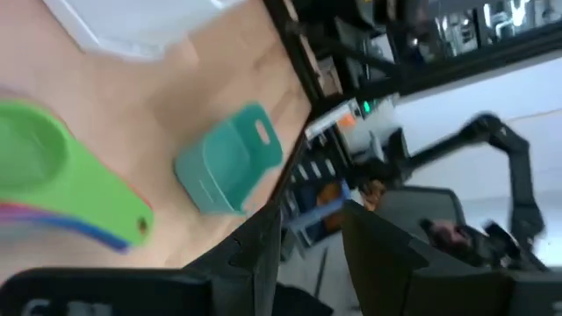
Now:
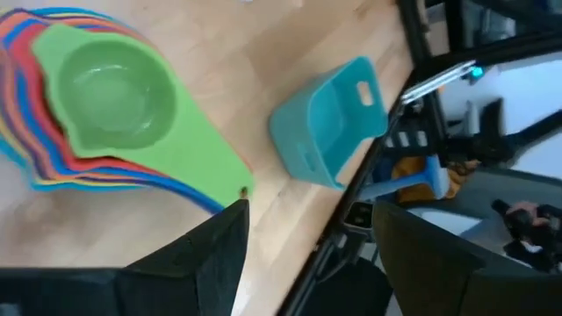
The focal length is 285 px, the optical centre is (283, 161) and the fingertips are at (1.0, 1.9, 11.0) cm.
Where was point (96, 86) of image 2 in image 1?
out of view
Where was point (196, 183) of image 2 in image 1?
[92, 219]
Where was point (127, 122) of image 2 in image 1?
[21, 171]
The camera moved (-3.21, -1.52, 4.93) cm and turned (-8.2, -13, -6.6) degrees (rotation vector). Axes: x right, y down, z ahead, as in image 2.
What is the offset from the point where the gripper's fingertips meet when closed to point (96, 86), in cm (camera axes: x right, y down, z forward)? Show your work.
Match in image 1: out of view, so can't triangulate
Estimated depth ≈ 13.0 cm
Right of the camera ≈ -8.7 cm
Down from the camera ≈ -3.5 cm
Offset = (right, down, depth) - fingertips = (-8.7, -3.5, 13.0) - (1.0, 1.9, 11.0) = (-9.7, -5.4, 2.0) cm
If I closed now, would that point be between the fingertips? no
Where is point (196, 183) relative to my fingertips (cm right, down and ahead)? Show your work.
Match in image 1: (92, 219)
Lens distortion: small
Corrected for the turn = (92, 219) rotated by (8.2, 13, 6.6) degrees = (174, 157)
Disparity in y = 157 - 183 = -26 px
Pixels from centre = 157 - 161 = -4 px
Depth = (focal length × move down - pixels from centre × move ahead) / disparity = (285 × (-1.52) - (-4) × 4.93) / (-26) = (-433.2 - (-19.72)) / (-26) = -413.48 / (-26) = 15.9 cm
Right of the camera = (x - centre x) × depth / focal length = (196 - 283) × 15.9 / 285 = -4.9 cm
Down from the camera = (y - centre y) × depth / focal length = (183 - 161) × 15.9 / 285 = 1.2 cm
Offset = (right, down, depth) - fingertips = (-4.9, 1.2, 15.9) - (1.0, 1.9, 11.0) = (-5.9, -0.7, 4.9) cm
If I closed now, would that point be between the fingertips? no
